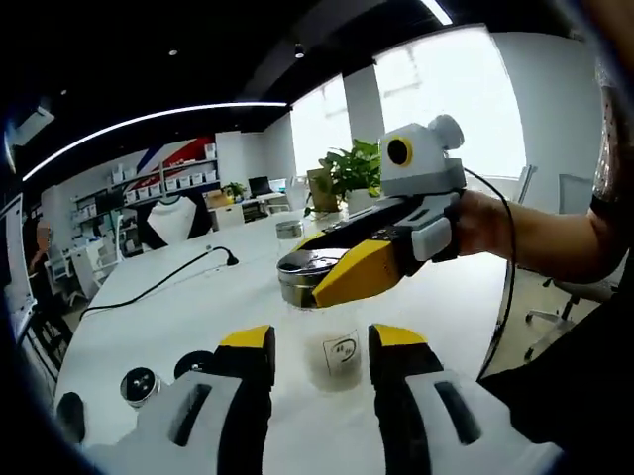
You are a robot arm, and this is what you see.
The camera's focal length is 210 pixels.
the white table seen at x=198, y=307-the seasoning bottle seen at x=331, y=358 closer to camera: the seasoning bottle
the surface at x=292, y=266-the surface at x=454, y=264 closer to camera: the surface at x=292, y=266
the surface at x=317, y=184-the surface at x=481, y=300 closer to camera: the surface at x=481, y=300
the surface at x=326, y=93-the surface at x=273, y=387 closer to camera: the surface at x=273, y=387
the surface at x=439, y=272 depth from viewpoint: 37.8 cm
Euclidean the white table seen at x=198, y=307–the seasoning bottle seen at x=331, y=358: 33.0 cm
